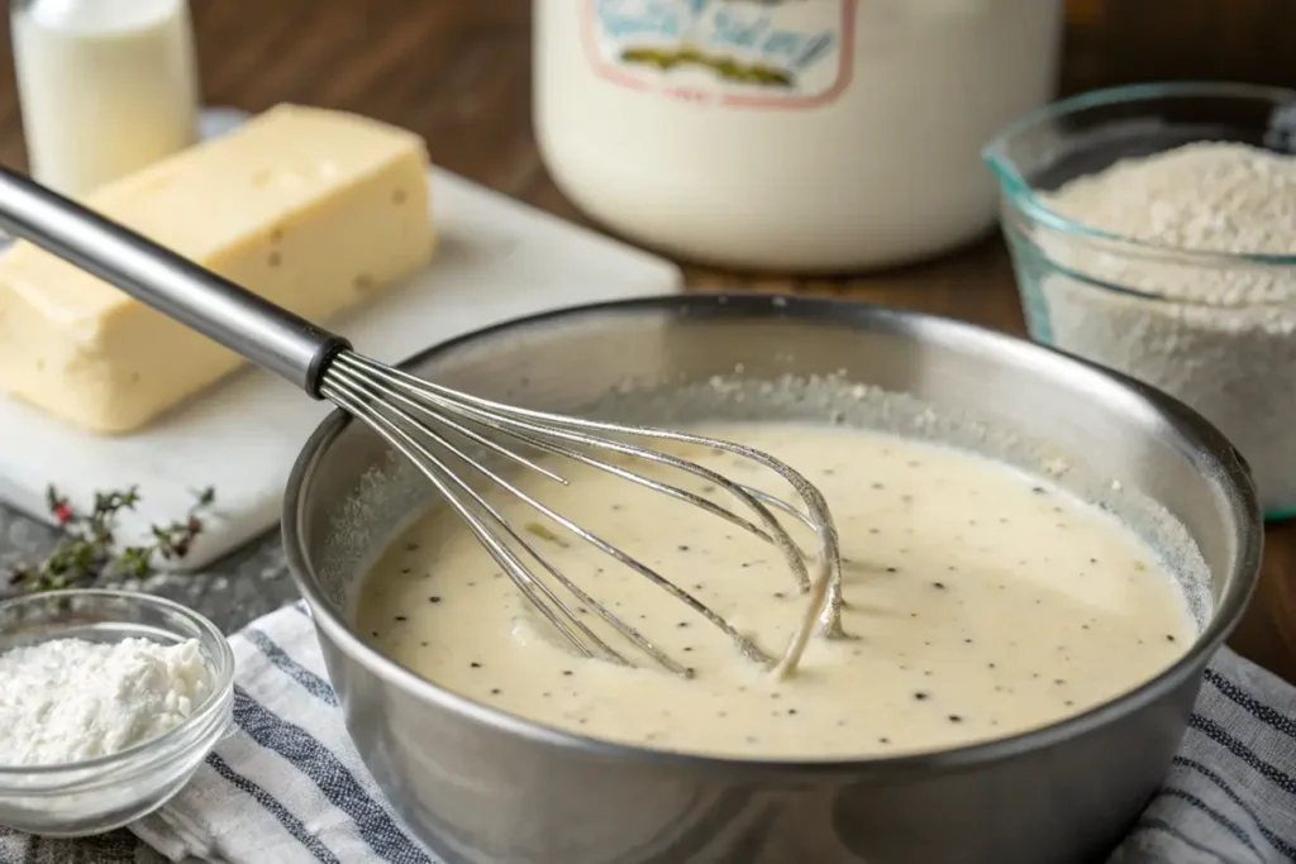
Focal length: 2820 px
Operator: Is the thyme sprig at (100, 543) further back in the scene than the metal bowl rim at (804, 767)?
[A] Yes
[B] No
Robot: A
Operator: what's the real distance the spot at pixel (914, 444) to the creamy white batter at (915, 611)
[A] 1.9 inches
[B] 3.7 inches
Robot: B
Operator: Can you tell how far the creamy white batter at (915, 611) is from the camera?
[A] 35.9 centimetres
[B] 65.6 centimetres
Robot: B
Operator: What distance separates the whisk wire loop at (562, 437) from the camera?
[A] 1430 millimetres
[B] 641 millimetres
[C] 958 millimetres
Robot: B
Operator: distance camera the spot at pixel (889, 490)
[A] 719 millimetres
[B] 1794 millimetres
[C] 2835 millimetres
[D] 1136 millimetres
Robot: A
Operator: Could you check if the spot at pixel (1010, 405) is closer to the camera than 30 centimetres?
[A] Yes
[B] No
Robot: B
